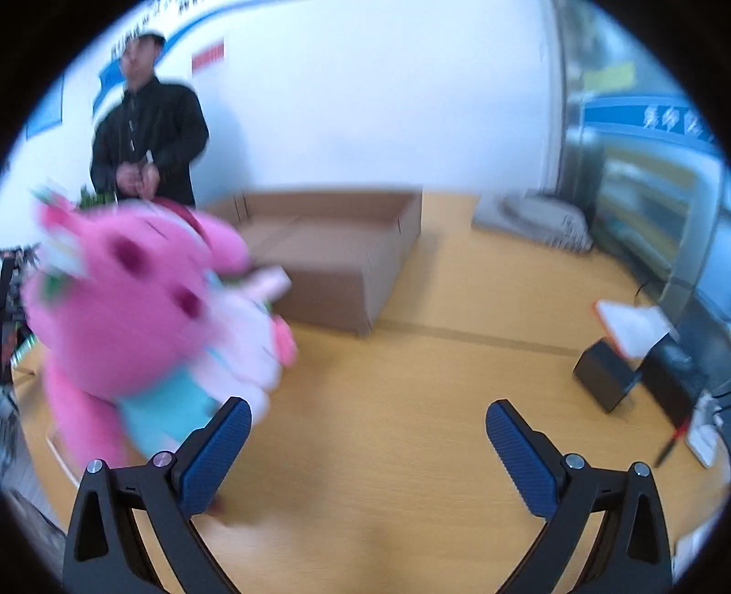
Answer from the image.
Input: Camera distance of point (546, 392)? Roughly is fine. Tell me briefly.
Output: Point (546, 392) is at a depth of 23cm.
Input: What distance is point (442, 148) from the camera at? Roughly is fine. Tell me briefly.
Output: The range from the camera to point (442, 148) is 87cm.
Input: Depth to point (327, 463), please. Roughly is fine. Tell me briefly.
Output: In this image, the depth of point (327, 463) is roughly 19cm.
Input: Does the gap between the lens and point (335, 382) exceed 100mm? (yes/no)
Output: Yes
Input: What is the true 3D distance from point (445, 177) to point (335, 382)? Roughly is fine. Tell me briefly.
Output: As the crow flies, point (445, 177) to point (335, 382) is 95cm.
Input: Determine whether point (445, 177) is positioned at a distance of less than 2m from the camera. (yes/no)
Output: Yes
